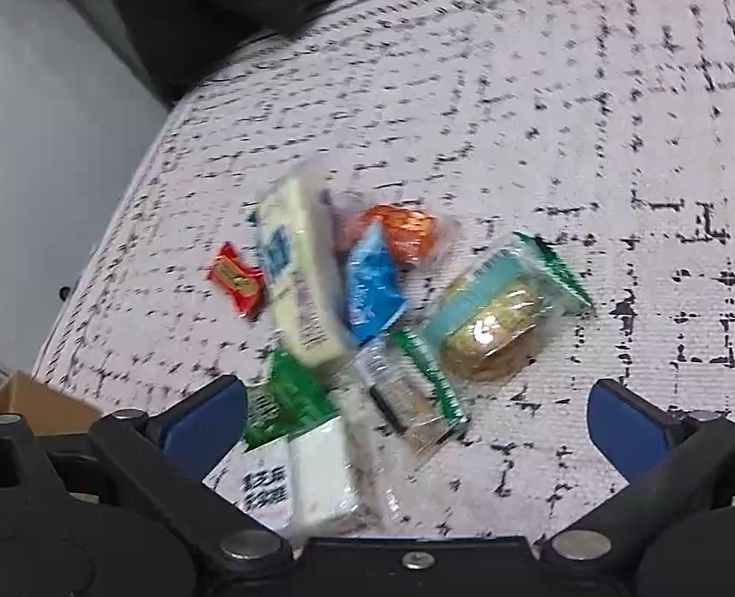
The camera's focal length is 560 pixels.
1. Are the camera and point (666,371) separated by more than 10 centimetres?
yes
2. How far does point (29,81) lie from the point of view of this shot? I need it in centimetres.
Point (29,81) sits about 123.1 centimetres away.
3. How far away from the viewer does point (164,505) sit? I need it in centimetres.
Maybe 6.7 centimetres.
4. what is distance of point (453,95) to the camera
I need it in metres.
That's 0.362 metres.
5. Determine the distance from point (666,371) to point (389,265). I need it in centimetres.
Somewhere around 14.7 centimetres.
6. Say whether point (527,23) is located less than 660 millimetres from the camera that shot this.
yes
